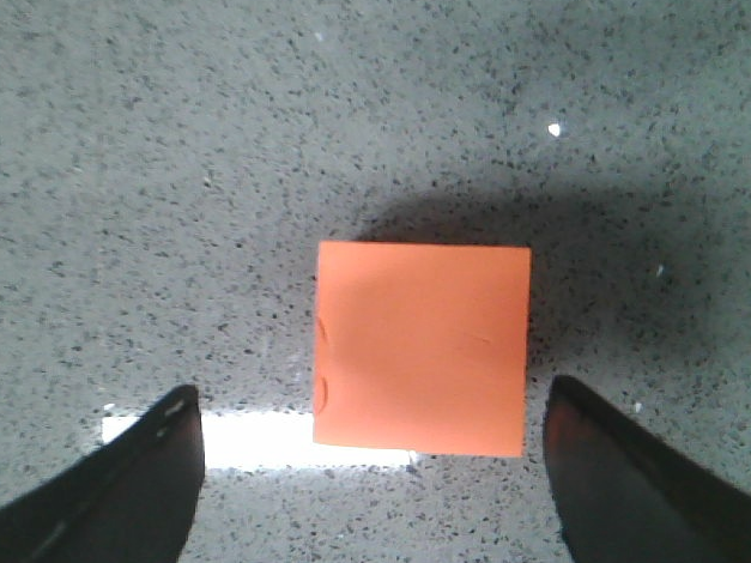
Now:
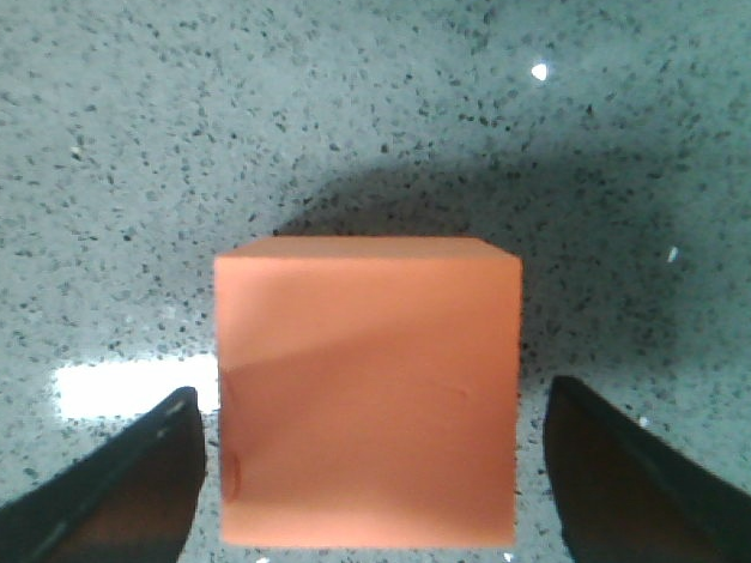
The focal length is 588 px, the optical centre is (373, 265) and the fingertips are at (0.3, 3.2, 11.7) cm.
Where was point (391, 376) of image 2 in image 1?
[436, 328]
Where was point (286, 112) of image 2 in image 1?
[362, 155]
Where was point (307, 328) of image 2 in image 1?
[379, 293]
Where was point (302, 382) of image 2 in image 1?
[373, 331]
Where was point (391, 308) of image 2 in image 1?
[438, 280]
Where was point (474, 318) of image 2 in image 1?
[497, 289]
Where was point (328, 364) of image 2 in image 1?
[392, 319]
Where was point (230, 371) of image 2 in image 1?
[325, 321]
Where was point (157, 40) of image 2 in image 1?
[272, 102]
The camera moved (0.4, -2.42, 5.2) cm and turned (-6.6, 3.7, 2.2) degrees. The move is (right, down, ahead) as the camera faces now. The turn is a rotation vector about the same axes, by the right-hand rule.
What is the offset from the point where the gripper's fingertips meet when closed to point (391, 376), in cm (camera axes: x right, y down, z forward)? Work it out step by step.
Same point in image 1: (436, 328)
Lens distortion: small
Corrected for the turn = (436, 328) rotated by (6.6, -3.7, -2.2) degrees = (399, 258)
Disparity in y = 258 - 376 = -118 px
Pixels from centre = 258 - 265 = -7 px
Depth = (focal length * move down - pixels from centre * move ahead) / disparity = (588 * (-2.42) - (-7) * 5.2) / (-118) = (-1422.96 - (-36.4)) / (-118) = -1386.56 / (-118) = 11.8 cm
Right of the camera = (x - centre x) * depth / focal length = (391 - 373) * 11.8 / 588 = 0.4 cm
Down from the camera = (y - centre y) * depth / focal length = (376 - 265) * 11.8 / 588 = 2.2 cm
From the fingertips = (right, down, depth) - fingertips = (0.4, 2.2, 11.8) - (0.3, 3.2, 11.7) = (0.1, -1.0, 0.1) cm
Between the fingers? yes
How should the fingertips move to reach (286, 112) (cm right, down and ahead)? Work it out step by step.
Same point in image 1: (362, 155)
Lens distortion: small
Corrected for the turn = (362, 155) rotated by (6.6, -3.7, -2.2) degrees = (317, 84)
Disparity in x = 317 - 286 = 31 px
Pixels from centre = 317 - 373 = -56 px
Depth = (focal length * move right - pixels from centre * move ahead) / disparity = (588 * 0.4 - (-56) * 5.2) / 31 = (235.2 - (-291.2)) / 31 = 526.4 / 31 = 17.0 cm
Right of the camera = (x - centre x) * depth / focal length = (286 - 373) * 17.0 / 588 = -2.5 cm
Down from the camera = (y - centre y) * depth / focal length = (112 - 265) * 17.0 / 588 = -4.4 cm
From the fingertips = (right, down, depth) - fingertips = (-2.5, -4.4, 17.0) - (0.3, 3.2, 11.7) = (-2.8, -7.6, 5.3) cm
Between the fingers? no
